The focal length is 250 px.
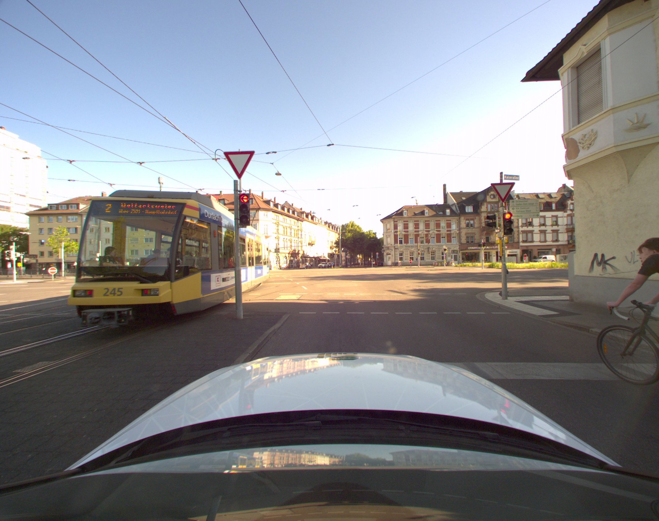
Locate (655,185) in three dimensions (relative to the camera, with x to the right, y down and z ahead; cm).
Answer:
(733, -166, 563)

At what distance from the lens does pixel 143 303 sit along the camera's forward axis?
15.3ft

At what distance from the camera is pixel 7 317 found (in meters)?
7.04

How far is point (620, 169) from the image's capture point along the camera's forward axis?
6.19 metres

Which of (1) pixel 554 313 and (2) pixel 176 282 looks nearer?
(2) pixel 176 282

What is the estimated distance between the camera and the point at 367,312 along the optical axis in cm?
708

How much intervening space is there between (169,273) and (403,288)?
405 inches

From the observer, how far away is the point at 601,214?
6.77 m

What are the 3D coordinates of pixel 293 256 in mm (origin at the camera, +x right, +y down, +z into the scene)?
(-11504, -828, 70470)

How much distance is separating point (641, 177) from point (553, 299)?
12.9ft

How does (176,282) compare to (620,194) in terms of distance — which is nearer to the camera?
(176,282)

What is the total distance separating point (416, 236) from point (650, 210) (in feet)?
174

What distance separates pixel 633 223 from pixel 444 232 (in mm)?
54362

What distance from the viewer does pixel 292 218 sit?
232 feet

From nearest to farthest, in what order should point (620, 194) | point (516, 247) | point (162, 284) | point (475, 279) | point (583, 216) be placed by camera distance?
point (162, 284)
point (620, 194)
point (583, 216)
point (475, 279)
point (516, 247)

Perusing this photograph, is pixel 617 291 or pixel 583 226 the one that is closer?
pixel 617 291

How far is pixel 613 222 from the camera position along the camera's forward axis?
6.50m

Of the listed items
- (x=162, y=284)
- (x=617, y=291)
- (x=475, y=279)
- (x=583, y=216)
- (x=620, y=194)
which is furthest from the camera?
(x=475, y=279)

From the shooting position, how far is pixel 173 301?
521 cm

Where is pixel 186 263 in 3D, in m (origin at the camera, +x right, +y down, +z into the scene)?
(-3.57, 0.10, 5.97)

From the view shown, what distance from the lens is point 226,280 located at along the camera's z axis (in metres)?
7.71

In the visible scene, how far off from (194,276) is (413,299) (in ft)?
23.8

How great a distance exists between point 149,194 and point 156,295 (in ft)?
8.15
